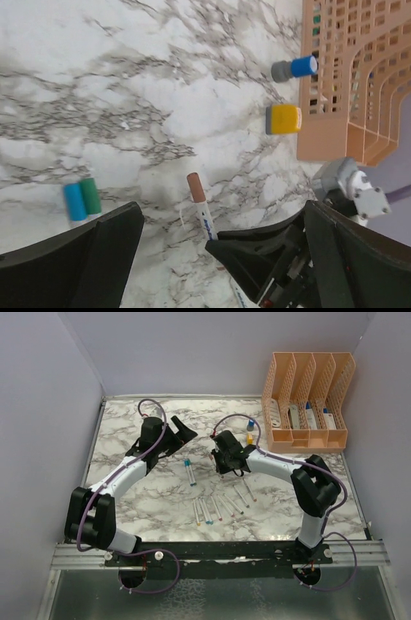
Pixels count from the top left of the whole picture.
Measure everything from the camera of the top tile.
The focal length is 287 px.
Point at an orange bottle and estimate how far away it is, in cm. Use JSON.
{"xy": [284, 118], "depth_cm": 41.7}
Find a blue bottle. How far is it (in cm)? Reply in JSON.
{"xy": [296, 68], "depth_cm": 41.9}
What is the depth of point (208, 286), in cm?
36.3
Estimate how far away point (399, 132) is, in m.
0.707
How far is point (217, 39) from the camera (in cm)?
35.8
